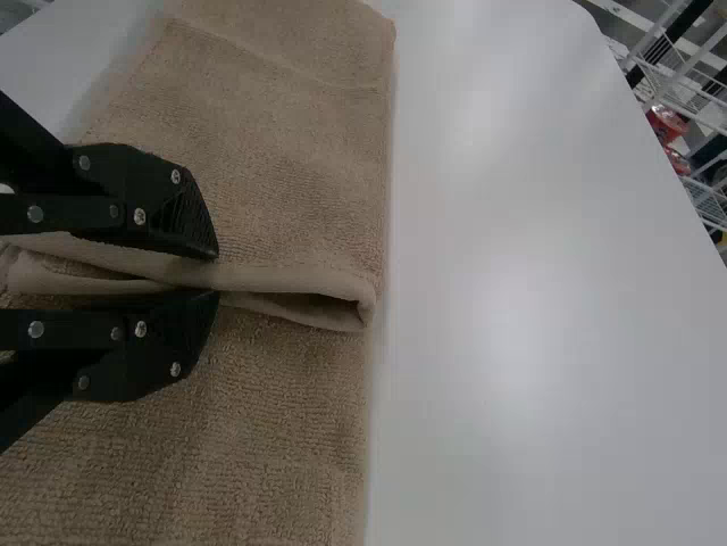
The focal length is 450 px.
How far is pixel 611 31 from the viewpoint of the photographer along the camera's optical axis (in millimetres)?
4267

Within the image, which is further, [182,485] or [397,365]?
[397,365]

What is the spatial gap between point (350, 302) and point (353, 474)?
8.6 cm

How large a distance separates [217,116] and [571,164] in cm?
33.2

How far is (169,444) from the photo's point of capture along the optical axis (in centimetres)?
17.6

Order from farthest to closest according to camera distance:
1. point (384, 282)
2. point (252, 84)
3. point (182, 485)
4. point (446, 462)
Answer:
point (252, 84)
point (384, 282)
point (446, 462)
point (182, 485)

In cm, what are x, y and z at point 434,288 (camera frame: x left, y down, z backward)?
(-4.0, 1.1, -27.1)

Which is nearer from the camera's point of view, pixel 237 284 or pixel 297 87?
pixel 237 284

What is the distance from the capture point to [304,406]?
20.2cm

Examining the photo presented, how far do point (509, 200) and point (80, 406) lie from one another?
311 millimetres

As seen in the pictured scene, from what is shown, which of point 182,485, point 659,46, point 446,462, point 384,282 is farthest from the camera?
point 659,46

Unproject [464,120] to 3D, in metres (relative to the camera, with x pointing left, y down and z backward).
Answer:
(-0.087, -0.138, -0.409)

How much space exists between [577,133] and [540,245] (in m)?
0.218

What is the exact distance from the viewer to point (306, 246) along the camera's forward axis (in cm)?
24.4

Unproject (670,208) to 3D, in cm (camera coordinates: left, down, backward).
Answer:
(-31.0, -6.3, -45.5)

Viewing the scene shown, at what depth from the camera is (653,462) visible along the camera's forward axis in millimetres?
252

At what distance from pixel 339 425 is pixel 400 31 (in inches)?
16.84

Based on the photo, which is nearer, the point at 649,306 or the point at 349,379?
the point at 349,379

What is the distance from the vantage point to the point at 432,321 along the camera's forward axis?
25.5cm

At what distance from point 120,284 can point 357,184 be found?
15.6cm

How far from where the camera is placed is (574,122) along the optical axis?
1.637 feet

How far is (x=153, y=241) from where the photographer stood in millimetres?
151

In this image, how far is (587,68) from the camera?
62.4 cm
